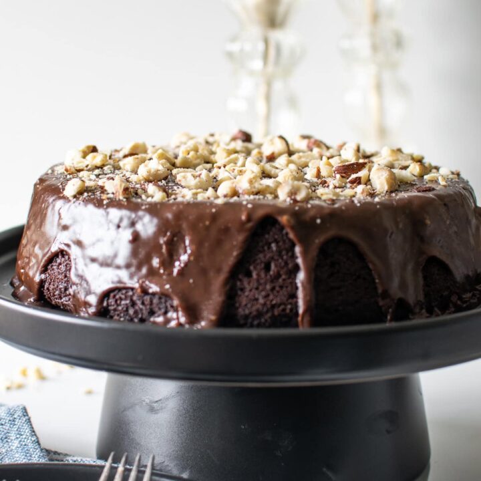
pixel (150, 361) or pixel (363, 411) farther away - pixel (363, 411)
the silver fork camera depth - 25 in
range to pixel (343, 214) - 25 in
